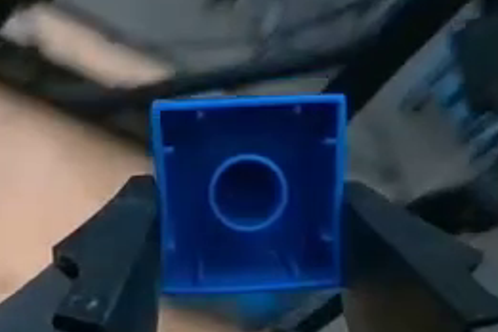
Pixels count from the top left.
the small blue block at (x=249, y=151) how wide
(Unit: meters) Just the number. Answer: 0.029
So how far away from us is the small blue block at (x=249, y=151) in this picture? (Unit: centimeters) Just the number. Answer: 10.3
